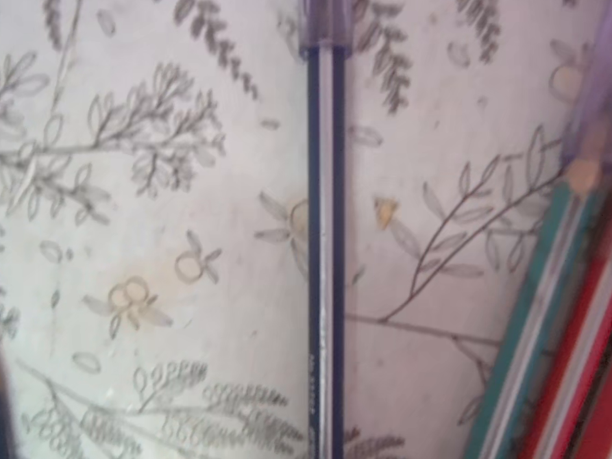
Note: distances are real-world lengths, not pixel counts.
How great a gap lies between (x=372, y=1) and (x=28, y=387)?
0.107 m

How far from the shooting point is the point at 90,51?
102 mm

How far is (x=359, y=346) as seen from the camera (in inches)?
3.73

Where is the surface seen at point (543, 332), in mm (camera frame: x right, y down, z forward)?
(47, 19, 88)

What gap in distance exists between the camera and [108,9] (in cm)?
10.2

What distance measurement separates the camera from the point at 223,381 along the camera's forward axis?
0.322 feet

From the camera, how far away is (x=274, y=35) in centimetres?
9.8

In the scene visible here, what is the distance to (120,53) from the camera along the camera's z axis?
10.2 centimetres

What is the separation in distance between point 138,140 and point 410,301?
0.214ft

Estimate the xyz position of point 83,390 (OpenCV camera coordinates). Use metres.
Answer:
(-0.049, 0.034, 0.102)

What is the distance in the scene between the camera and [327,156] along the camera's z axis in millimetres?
93

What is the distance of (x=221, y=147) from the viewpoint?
9.9cm

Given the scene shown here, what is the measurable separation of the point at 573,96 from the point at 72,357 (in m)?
0.116

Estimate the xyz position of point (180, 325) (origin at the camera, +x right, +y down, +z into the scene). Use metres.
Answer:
(-0.027, 0.019, 0.099)

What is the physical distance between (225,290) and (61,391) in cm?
4.3

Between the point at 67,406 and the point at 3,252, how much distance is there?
35mm

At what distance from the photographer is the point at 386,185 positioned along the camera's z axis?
0.094 meters
